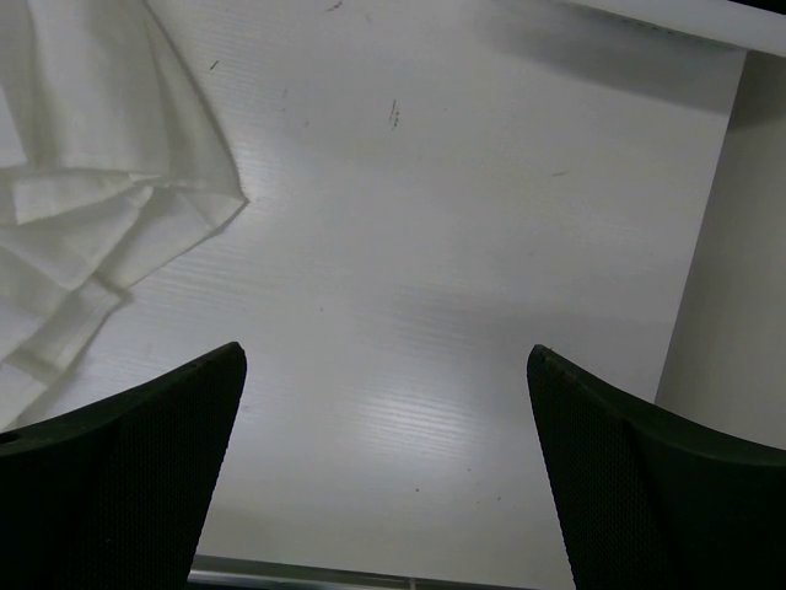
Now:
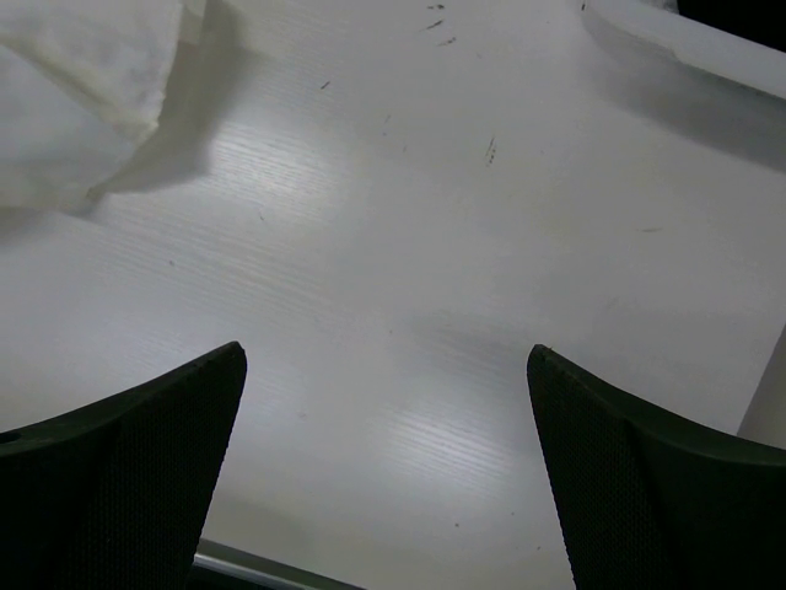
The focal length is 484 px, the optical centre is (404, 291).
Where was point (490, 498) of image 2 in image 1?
[446, 458]
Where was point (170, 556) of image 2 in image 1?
on the gripper
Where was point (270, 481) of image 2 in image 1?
[223, 479]
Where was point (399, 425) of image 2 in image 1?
[345, 402]
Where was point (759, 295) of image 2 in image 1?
[669, 224]
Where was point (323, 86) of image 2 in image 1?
[213, 67]
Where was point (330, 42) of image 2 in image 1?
[213, 20]
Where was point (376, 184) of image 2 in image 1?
[284, 163]
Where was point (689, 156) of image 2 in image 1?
[587, 97]
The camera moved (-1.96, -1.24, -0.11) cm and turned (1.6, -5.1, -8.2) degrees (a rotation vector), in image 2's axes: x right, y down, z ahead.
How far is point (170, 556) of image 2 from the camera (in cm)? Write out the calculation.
In image 1: it moves with the camera, so can't triangulate
Estimated depth ~ 10.2 cm
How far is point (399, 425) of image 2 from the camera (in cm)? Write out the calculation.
In image 1: (345, 402)
Lens distortion: small
Corrected for the turn = (345, 402) rotated by (-1.6, 5.1, 8.2) degrees = (372, 409)
Disparity in x = 372 - 399 = -27 px
Pixels from centre = 372 - 404 = -32 px
Depth = (focal length * move right - pixels from centre * move ahead) / disparity = (484 * (-1.96) - (-32) * (-0.11)) / (-27) = (-948.64 - 3.52) / (-27) = -952.16 / (-27) = 35.3 cm
